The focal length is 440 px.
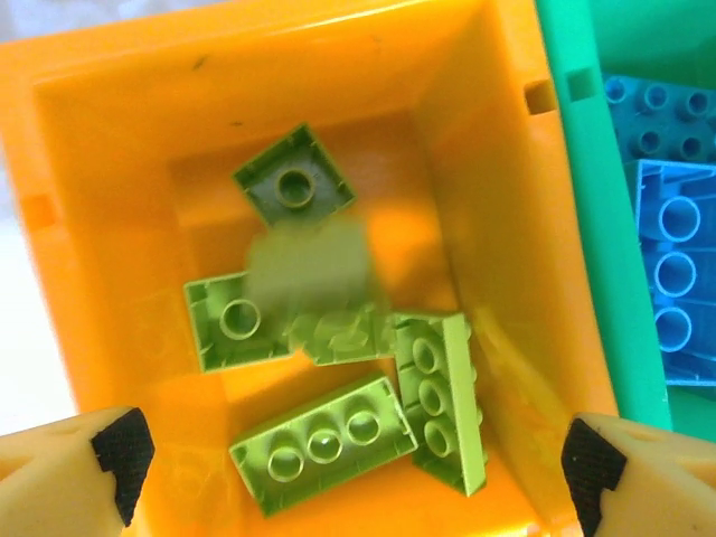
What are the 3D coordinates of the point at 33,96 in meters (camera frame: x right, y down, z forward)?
(-0.068, -0.037, 0.093)

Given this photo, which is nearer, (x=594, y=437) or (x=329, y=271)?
(x=594, y=437)

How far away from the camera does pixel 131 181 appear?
0.131 m

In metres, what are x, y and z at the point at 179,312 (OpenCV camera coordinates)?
(-0.057, 0.013, 0.146)

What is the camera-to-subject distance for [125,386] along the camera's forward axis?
0.344ft

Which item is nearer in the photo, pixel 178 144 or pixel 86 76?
pixel 86 76

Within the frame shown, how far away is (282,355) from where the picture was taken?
0.491ft

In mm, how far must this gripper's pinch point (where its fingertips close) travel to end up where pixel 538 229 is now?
63

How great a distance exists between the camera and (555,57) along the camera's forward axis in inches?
3.89

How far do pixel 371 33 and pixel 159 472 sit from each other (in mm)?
122

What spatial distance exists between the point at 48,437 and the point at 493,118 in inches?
4.62

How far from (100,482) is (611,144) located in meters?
0.126

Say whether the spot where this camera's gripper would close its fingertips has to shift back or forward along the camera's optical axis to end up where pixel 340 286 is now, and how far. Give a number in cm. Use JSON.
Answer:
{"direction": "forward", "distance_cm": 5.4}

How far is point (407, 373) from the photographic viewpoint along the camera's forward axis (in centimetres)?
16.5

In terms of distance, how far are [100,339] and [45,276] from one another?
0.058ft

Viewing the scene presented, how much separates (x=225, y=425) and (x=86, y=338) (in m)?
0.082

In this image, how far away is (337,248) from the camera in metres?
0.148

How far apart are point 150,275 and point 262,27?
77mm

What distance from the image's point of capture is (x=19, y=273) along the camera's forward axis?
166mm

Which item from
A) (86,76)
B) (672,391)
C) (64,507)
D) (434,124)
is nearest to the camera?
(64,507)

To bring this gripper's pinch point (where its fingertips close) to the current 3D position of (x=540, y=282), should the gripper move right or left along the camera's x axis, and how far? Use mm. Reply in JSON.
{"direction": "right", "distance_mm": 47}

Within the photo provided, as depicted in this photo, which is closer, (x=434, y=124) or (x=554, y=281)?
(x=554, y=281)

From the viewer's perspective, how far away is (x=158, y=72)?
10.1 cm

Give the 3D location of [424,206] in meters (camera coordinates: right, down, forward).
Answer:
(0.029, -0.026, 0.174)

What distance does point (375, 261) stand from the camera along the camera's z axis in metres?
0.174

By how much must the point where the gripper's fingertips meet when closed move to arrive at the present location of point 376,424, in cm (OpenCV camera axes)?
(0.9, 2.2, 6.8)

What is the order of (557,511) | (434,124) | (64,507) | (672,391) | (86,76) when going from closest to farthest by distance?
1. (64,507)
2. (86,76)
3. (557,511)
4. (434,124)
5. (672,391)
